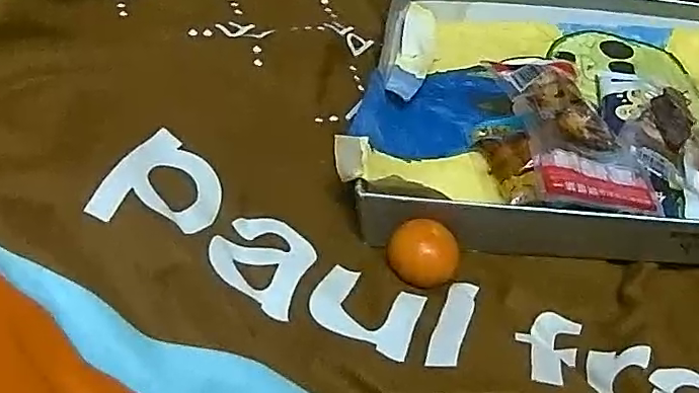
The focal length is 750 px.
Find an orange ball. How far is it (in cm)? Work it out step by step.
Location: (425, 255)
Edge pixels: (386, 253), (459, 253)
Size in pixels = 459 - 386 = 73 px
True size ≈ 3.3 cm
Distance = focal length * true size / size in pixels = 750 * 3.3 / 73 = 33.9 cm
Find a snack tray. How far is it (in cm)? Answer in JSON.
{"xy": [492, 228], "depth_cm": 36.0}
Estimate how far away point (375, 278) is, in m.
0.34
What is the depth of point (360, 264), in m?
0.35
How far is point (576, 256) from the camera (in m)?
0.37
